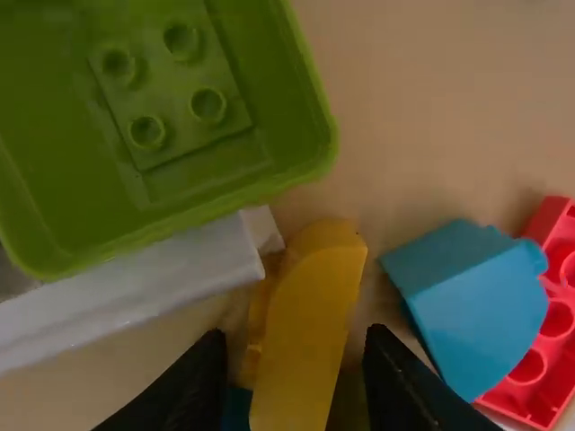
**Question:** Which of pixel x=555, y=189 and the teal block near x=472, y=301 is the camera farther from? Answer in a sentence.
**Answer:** Between pixel x=555, y=189 and the teal block near x=472, y=301, the object deeper in the scene is pixel x=555, y=189.

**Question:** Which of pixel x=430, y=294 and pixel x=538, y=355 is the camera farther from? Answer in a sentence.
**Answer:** Between pixel x=430, y=294 and pixel x=538, y=355, the object deeper in the scene is pixel x=538, y=355.

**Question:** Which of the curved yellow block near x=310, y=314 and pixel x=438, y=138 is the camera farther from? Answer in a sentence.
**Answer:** Between the curved yellow block near x=310, y=314 and pixel x=438, y=138, the object deeper in the scene is pixel x=438, y=138.

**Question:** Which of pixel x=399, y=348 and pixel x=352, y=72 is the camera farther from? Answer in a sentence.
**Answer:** Between pixel x=399, y=348 and pixel x=352, y=72, the object deeper in the scene is pixel x=352, y=72.

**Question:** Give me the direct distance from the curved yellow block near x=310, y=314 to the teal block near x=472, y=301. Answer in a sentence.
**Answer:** The curved yellow block near x=310, y=314 and the teal block near x=472, y=301 sit about 3.7 cm from each other.

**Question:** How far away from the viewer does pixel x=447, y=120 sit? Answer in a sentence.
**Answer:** In camera coordinates, pixel x=447, y=120 has a depth of 10.2 cm.

